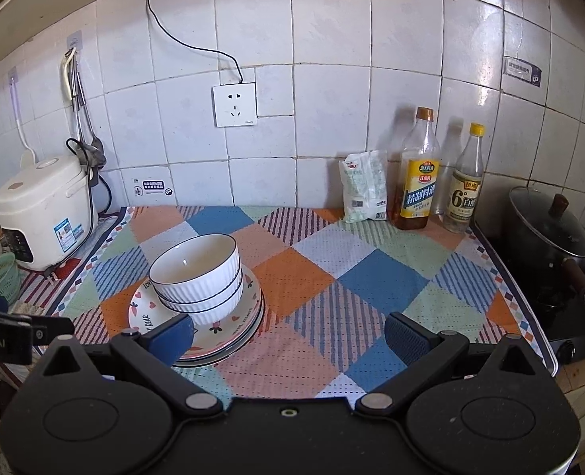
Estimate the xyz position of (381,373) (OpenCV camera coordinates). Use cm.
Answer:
(11.7, 17.7, 34.8)

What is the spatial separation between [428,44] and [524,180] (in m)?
0.426

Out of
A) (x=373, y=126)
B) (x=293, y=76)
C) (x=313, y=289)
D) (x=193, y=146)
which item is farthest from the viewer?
(x=193, y=146)

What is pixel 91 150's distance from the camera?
562mm

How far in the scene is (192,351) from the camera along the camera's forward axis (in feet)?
1.144

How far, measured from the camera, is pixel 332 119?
57.7 centimetres

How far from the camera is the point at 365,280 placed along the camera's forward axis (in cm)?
49.7

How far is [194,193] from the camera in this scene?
2.295ft

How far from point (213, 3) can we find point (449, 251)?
2.307 feet

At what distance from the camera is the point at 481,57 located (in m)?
0.448

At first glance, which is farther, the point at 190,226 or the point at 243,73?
the point at 190,226

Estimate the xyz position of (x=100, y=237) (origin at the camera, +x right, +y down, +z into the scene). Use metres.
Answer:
(-0.481, -0.004, 0.630)

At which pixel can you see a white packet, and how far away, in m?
(365,186), 0.602 m

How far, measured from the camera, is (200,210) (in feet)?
2.289

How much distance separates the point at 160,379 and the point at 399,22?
64.2 cm

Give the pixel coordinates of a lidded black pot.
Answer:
(552, 248)

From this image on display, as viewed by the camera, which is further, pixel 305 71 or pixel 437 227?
pixel 437 227

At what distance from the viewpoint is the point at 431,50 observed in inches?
18.24

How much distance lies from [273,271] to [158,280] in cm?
22.5
